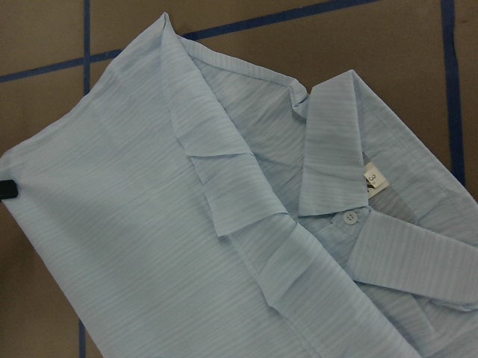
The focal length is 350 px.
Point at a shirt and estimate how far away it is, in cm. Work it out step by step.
Position in the image: (198, 212)
Endpoints: (18, 185), (460, 185)
Size in pixels = 460 - 18 = 442 px
True size ~ 47.2 cm
Depth = focal length * true size / size in pixels = 350 * 47.2 / 442 = 37.4 cm
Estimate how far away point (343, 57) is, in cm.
31.7
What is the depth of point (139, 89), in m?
0.384
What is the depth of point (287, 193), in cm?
32.5
